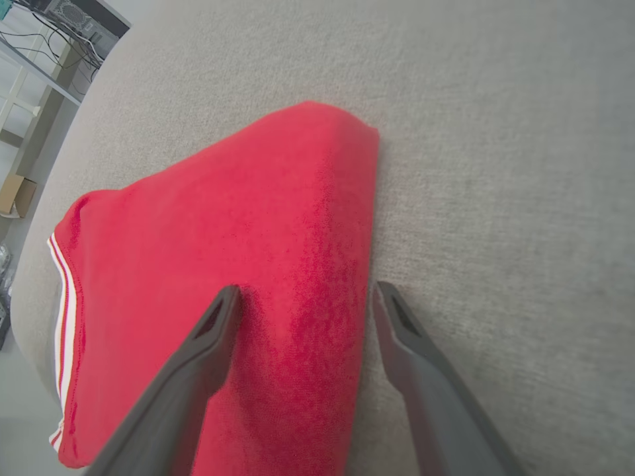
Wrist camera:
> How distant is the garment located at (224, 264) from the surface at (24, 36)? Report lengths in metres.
2.114
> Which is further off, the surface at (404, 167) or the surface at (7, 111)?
surface at (7, 111)
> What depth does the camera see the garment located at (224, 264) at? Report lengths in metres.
0.118
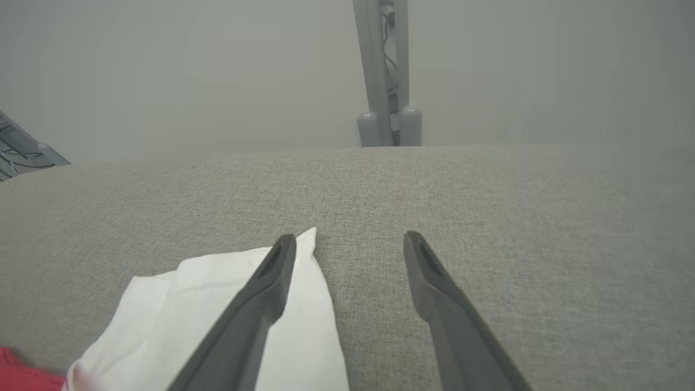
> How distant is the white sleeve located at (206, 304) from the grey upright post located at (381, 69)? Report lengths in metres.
0.410
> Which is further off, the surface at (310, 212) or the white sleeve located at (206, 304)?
surface at (310, 212)
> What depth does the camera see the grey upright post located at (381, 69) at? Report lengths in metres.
0.410
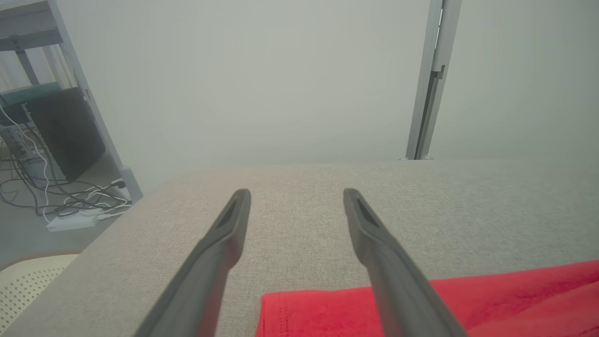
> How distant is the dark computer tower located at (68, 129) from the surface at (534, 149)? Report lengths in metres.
2.139
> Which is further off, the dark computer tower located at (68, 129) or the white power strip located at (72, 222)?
dark computer tower
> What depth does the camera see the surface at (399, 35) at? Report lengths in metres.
0.574
